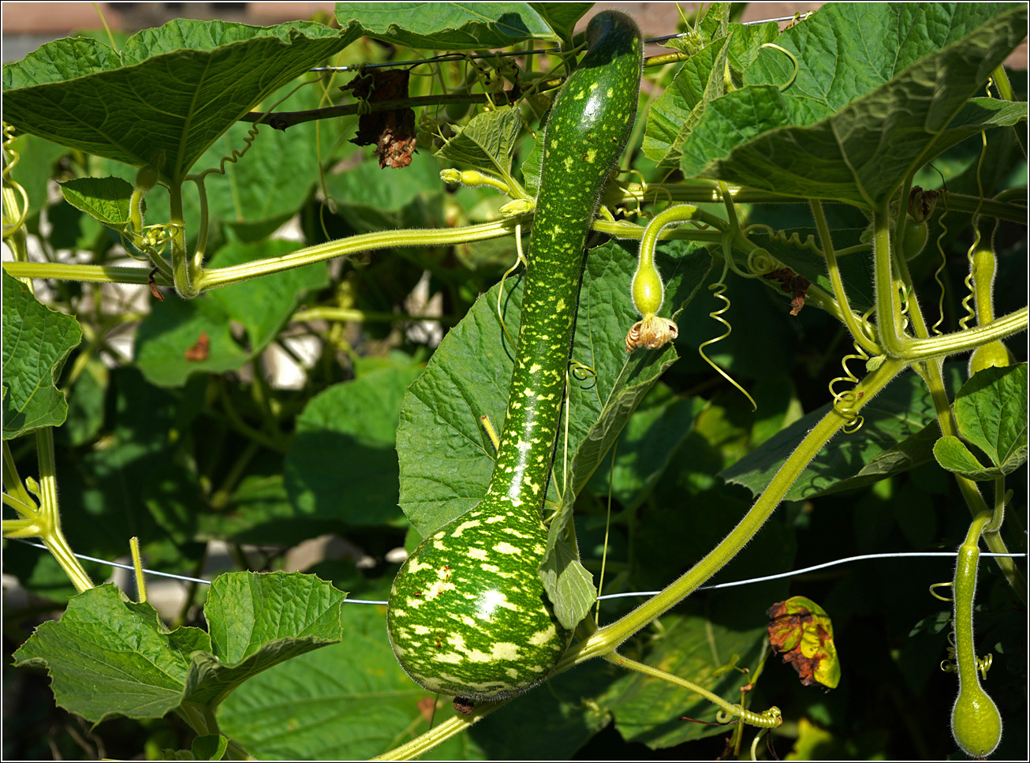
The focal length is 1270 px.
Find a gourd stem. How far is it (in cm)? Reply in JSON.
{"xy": [737, 535], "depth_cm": 70.3}
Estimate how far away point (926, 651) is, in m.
0.92
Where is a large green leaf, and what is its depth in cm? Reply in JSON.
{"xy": [178, 659], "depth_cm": 74.6}
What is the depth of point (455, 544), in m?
0.69
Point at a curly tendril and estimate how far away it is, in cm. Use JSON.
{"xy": [973, 245], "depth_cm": 74.1}
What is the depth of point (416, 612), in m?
0.68
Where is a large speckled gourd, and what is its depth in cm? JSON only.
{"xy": [505, 537], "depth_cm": 68.9}
